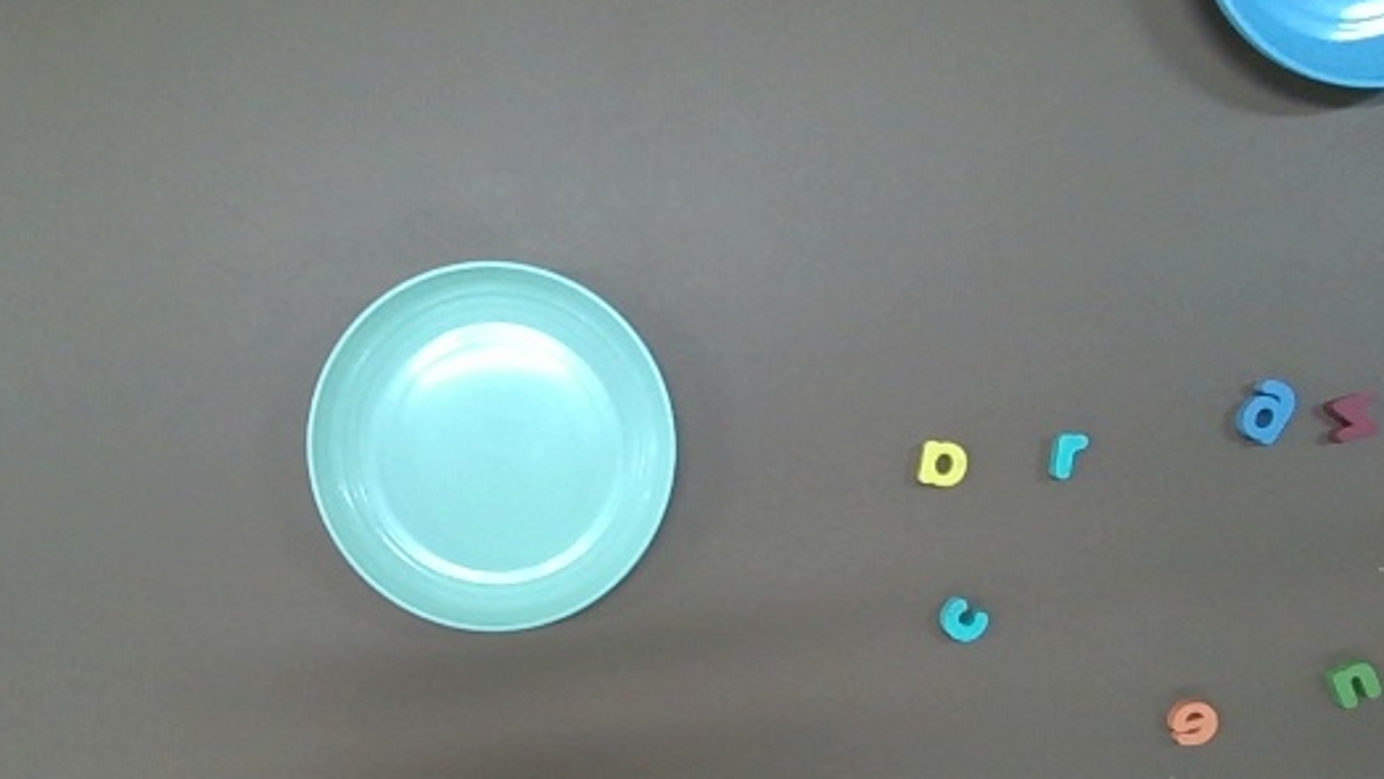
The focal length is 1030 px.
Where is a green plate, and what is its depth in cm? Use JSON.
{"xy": [492, 434], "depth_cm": 56.9}
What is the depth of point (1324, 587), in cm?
58.5
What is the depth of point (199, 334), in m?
0.568
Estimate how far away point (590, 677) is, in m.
0.593
